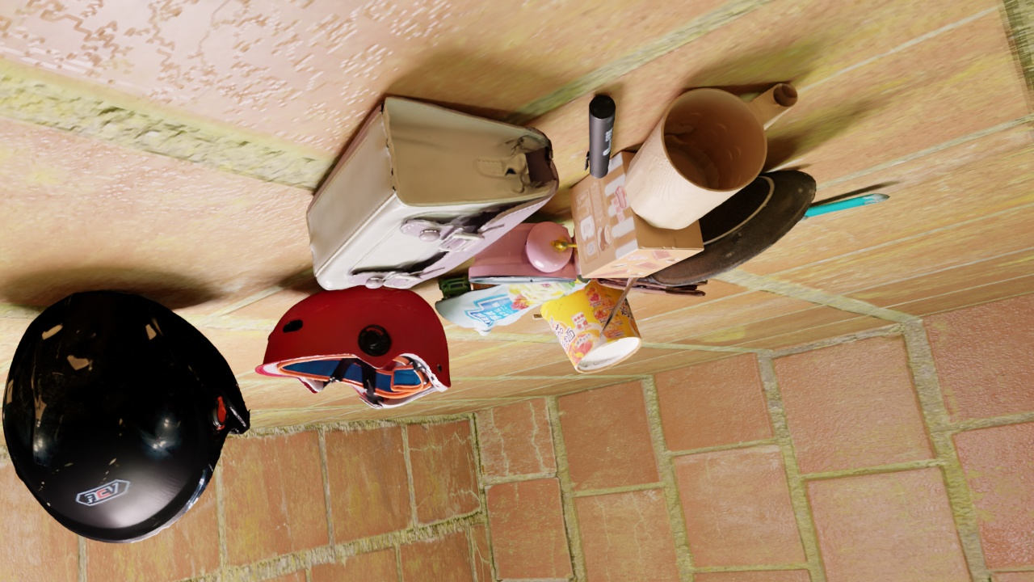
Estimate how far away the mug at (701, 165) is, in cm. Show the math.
Edges: (777, 83), (675, 229)
Physical size ≈ 14.6 cm
Apparent size = √((777 - 675)² + (229 - 83)²) = 178 px
Focal length ≈ 740 px
Distance from the camera = focal length × physical size / apparent size = 740 × 14.6 / 178 = 60.7 cm
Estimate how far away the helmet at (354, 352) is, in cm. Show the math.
Edges: (255, 368), (450, 378)
Physical size ≈ 25.2 cm
Apparent size = √((450 - 255)² + (378 - 368)²) = 195 px
Distance from the camera = focal length × physical size / apparent size = 740 × 25.2 / 195 = 95.6 cm
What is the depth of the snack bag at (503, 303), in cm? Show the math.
Edges: (437, 313), (588, 281)
Physical size ≈ 20.6 cm
Apparent size = √((588 - 437)² + (313 - 281)²) = 154 px
Distance from the camera = focal length × physical size / apparent size = 740 × 20.6 / 154 = 99.0 cm
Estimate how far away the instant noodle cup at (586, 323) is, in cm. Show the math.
Edges: (575, 291), (611, 367)
Physical size ≈ 12.7 cm
Apparent size = √((611 - 575)² + (367 - 291)²) = 84 px
Distance from the camera = focal length × physical size / apparent size = 740 × 12.7 / 84 = 111.9 cm
